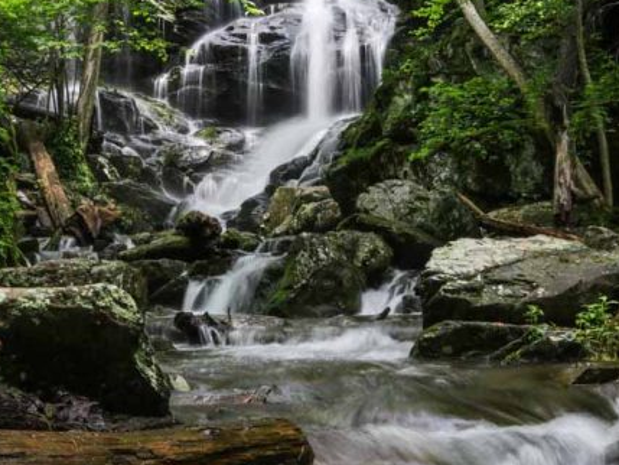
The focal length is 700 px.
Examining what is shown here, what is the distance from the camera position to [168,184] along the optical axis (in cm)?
1901

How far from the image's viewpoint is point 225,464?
3562 millimetres

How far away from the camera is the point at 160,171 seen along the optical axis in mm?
19369

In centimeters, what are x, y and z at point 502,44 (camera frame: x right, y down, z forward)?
(413, -402, 1496)

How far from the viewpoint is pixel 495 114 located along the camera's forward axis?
45.3 ft

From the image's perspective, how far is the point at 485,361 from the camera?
7.12 metres

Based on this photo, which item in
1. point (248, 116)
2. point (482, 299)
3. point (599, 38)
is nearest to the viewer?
point (482, 299)

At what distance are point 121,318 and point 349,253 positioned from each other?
7.15 metres

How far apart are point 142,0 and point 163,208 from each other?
17.1 ft

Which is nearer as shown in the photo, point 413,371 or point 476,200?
point 413,371

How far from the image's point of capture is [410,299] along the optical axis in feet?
34.9

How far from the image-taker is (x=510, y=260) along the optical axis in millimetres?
8744

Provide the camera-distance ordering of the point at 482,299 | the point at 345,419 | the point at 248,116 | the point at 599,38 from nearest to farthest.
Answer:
1. the point at 345,419
2. the point at 482,299
3. the point at 599,38
4. the point at 248,116

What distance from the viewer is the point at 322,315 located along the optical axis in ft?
34.0

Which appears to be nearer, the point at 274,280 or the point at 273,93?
the point at 274,280

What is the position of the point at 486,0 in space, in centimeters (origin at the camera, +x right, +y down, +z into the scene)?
(398, -519, 1571)

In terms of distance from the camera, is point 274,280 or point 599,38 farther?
point 599,38

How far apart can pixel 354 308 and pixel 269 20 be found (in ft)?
58.4

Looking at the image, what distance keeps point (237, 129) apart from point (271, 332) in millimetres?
15036

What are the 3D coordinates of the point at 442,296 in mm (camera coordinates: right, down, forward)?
(1555, 753, 8201)

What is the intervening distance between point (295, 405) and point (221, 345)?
3039mm

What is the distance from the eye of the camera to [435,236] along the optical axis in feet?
41.6

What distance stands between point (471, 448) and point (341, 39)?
2063 centimetres
